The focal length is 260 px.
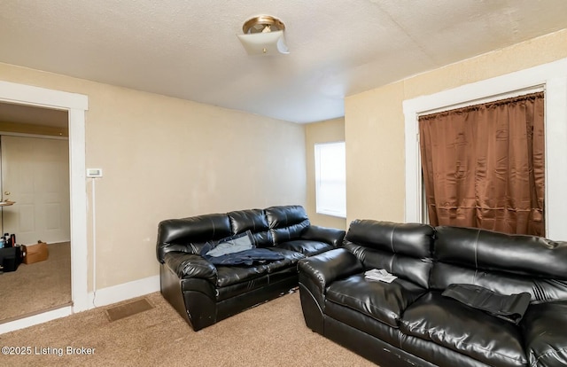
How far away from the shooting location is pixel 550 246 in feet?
5.71

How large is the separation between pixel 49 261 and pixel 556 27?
22.0ft

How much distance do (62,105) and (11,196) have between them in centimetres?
362

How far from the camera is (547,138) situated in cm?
202

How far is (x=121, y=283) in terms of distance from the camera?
296 cm

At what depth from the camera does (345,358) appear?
1910 mm

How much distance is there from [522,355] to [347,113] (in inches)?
111

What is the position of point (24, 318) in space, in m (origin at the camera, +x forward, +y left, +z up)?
(2.41, 2.41, -1.26)

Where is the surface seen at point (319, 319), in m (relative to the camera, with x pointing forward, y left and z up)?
(2.15, -0.30, -1.13)

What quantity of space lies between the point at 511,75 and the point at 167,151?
142 inches

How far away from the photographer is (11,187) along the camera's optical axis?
4738mm

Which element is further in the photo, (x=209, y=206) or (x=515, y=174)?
(x=209, y=206)

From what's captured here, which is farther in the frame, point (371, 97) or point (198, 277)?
point (371, 97)

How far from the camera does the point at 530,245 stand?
178 cm

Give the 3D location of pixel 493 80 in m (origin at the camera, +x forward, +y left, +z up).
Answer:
(2.28, -1.84, 0.90)

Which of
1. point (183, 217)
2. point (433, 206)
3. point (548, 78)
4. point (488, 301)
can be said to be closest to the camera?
point (488, 301)

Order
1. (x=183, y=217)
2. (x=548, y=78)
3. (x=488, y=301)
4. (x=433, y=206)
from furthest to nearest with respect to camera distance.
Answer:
(x=183, y=217)
(x=433, y=206)
(x=548, y=78)
(x=488, y=301)

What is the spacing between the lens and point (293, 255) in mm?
3088

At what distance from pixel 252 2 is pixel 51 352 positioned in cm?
296

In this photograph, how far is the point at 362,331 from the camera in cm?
187

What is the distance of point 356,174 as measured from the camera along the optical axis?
338 cm

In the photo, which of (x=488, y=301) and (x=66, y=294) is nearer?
(x=488, y=301)

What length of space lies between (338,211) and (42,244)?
5041 mm
